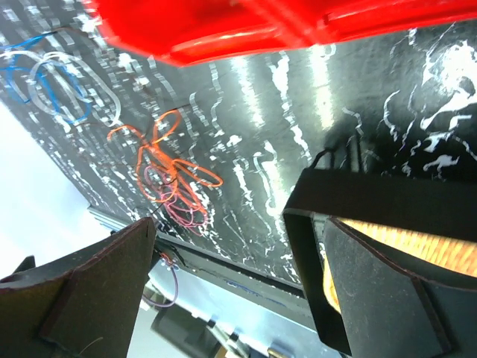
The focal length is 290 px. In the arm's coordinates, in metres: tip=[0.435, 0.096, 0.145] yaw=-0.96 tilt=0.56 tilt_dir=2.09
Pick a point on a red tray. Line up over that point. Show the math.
Red tray: pixel (182, 33)
Going straight down, the gripper lands at: (328, 99)
Gap right in the image ≈ -0.109 m
Gap up in the image ≈ 0.041 m
Image right, in the arm's axes = (cos(yaw), sin(yaw)) = (cos(-0.96), sin(-0.96)) = (0.574, -0.819)
Image up, in the arm's axes = (-sin(yaw), cos(yaw)) = (0.819, 0.574)
Move = gap right * image right + gap up * image up = -0.109 * (0.574, -0.819) + 0.041 * (0.819, 0.574) = (-0.029, 0.113) m
Target = tip + move = (0.435, 0.096) + (-0.029, 0.113) = (0.406, 0.209) m
Distance to move = sqrt((-0.029)^2 + 0.113^2) = 0.117 m
Lined up before the move (within 0.02 m)? 0.117 >= 0.02, so no
